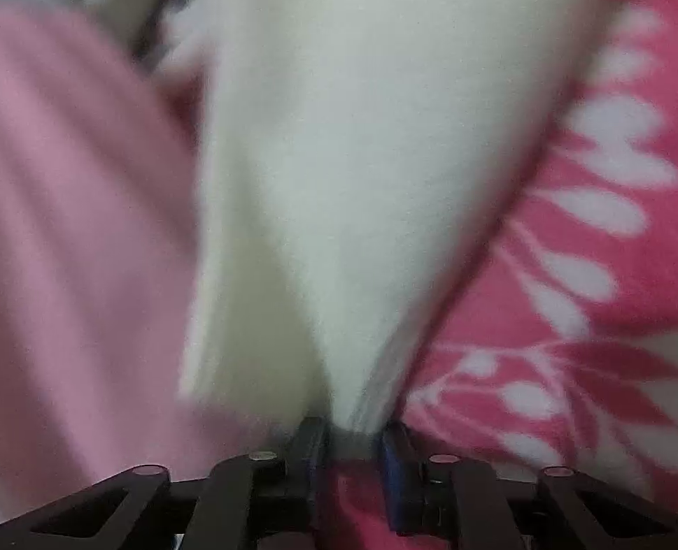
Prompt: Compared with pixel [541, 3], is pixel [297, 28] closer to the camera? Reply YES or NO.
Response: NO

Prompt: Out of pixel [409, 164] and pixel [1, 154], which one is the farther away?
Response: pixel [1, 154]

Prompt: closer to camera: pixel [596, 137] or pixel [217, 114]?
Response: pixel [596, 137]

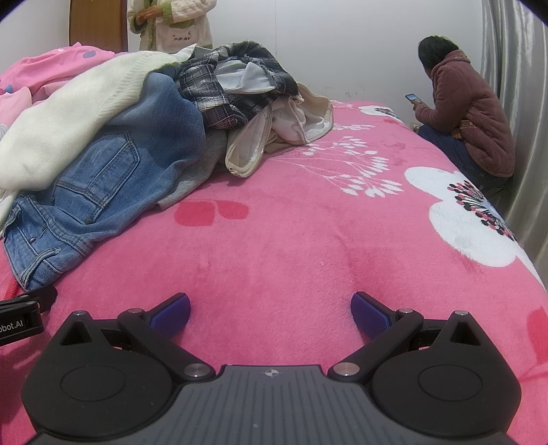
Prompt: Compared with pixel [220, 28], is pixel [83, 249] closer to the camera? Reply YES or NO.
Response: YES

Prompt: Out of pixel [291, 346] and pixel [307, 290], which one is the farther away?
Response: pixel [307, 290]

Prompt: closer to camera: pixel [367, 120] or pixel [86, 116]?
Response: pixel [86, 116]

